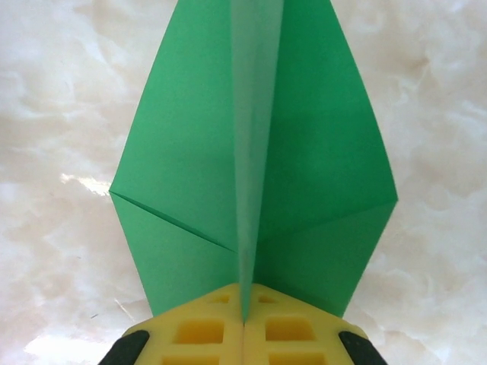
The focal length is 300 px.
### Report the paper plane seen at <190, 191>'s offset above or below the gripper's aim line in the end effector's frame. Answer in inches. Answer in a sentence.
The TCP, moving up or down in the end effector's frame to center on the paper plane seen at <190, 191>, needs to go 1.0 in up.

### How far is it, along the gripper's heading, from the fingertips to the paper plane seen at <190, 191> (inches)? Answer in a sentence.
Along where the gripper points, the separation between its tips and the paper plane seen at <190, 191> is 0.9 in.

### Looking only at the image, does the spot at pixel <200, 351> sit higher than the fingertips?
No.

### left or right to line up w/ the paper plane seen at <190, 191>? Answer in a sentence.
With respect to the fingers, the paper plane seen at <190, 191> is located on the left.

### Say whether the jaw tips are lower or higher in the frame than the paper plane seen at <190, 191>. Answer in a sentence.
In the frame, the jaw tips appear lower than the paper plane seen at <190, 191>.

